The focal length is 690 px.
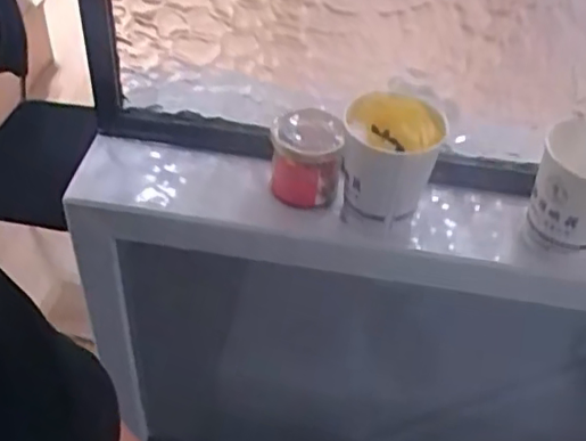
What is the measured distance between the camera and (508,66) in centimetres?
48.5

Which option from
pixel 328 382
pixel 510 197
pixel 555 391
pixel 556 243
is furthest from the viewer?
pixel 328 382

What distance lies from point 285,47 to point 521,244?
22.6cm

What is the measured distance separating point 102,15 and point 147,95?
7.1 centimetres

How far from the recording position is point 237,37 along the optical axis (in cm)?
48.5

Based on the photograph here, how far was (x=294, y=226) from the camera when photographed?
0.512 meters

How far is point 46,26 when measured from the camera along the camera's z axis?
6.693 feet

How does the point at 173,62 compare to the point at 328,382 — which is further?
the point at 328,382

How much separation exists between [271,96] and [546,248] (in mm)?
233

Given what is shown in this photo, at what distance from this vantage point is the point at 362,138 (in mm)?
459

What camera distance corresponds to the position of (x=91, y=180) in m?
0.518

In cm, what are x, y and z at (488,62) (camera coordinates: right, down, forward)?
(13.8, -11.2, 48.7)

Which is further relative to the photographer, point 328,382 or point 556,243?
point 328,382

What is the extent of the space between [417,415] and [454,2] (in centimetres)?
42.4

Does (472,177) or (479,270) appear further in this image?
(472,177)

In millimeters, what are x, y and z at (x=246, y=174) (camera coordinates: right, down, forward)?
(-37, -36, 544)

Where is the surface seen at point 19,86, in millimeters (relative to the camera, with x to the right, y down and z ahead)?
(-600, -294, 1535)

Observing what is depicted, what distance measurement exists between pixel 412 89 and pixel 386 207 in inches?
3.49

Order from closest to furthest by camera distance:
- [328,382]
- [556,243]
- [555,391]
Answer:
[556,243] < [555,391] < [328,382]

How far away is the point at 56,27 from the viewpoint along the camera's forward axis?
2.035 metres

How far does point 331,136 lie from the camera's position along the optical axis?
52.1 centimetres

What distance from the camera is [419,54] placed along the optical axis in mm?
489

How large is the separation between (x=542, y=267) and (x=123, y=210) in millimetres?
311
